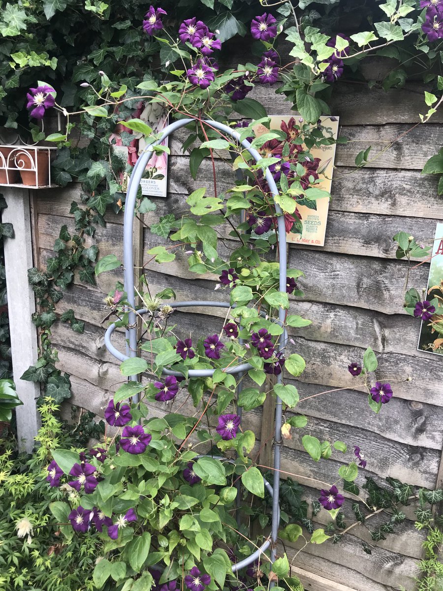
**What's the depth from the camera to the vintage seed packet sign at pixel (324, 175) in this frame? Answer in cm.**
137 cm

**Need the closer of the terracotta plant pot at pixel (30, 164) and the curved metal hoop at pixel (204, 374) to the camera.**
the curved metal hoop

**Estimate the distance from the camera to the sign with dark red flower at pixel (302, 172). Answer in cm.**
126 cm

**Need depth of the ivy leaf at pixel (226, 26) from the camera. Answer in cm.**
135 cm

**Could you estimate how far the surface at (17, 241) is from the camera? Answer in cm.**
188 cm

